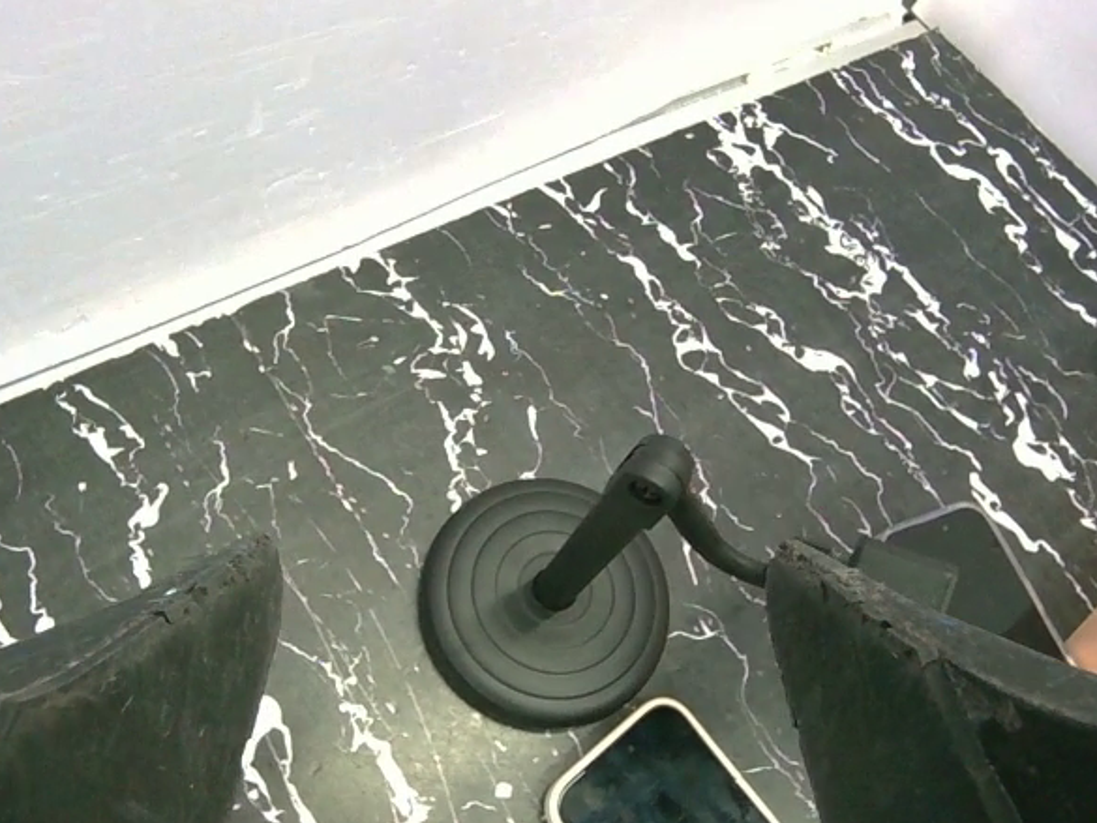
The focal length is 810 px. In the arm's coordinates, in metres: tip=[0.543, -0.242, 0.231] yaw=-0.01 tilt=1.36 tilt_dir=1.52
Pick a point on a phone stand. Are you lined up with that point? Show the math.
Phone stand: at (540, 589)
Spot straight below the gripper: (412, 730)
Offset right in the image ≈ 0.046 m
Offset up in the image ≈ 0.053 m
Image right, in the arm's axes = (cos(yaw), sin(yaw)) = (cos(-0.01), sin(-0.01)) = (1.000, -0.010)
Image up, in the arm's axes = (-sin(yaw), cos(yaw)) = (0.010, 1.000)
Move = offset right × image right + offset up × image up = 0.046 × (1.000, -0.010) + 0.053 × (0.010, 1.000) = (0.047, 0.053) m
Target = tip + move = (0.543, -0.242) + (0.047, 0.053) = (0.590, -0.189) m
Distance to move = √(0.047² + 0.053²) = 0.071 m
Lined up (within 0.02 m)? 0.071 ≥ 0.02, so no
